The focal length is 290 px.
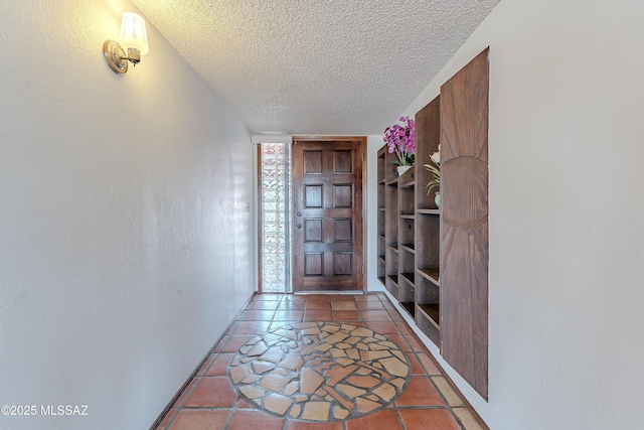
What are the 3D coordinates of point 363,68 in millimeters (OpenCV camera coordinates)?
(290, -1014, 2043)

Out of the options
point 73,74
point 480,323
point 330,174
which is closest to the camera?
point 73,74

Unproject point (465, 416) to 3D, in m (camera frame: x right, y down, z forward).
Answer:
(0.81, 1.14, 1.67)

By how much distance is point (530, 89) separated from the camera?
119 centimetres

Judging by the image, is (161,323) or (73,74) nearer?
(73,74)

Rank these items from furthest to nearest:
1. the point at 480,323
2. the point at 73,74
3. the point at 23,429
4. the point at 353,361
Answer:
the point at 353,361
the point at 480,323
the point at 73,74
the point at 23,429

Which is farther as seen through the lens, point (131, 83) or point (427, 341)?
point (427, 341)

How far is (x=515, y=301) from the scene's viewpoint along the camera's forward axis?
1285 mm

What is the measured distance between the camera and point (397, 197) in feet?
9.96

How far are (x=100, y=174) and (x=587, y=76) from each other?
177 cm

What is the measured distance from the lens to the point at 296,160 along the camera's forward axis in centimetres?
398

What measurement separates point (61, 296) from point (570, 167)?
178cm

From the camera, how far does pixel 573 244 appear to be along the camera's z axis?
1.00 metres

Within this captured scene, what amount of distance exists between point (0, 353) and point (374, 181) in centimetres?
365

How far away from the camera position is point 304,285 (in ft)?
13.3

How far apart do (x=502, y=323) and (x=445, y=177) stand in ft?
2.72

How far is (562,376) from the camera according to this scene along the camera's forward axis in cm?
104

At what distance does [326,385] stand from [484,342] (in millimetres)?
1047

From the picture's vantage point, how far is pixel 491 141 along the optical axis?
1.44 metres

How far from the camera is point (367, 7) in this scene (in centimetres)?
141

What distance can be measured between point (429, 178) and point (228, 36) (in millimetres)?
1637

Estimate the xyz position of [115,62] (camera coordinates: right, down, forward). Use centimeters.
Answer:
(-86, -63, 123)
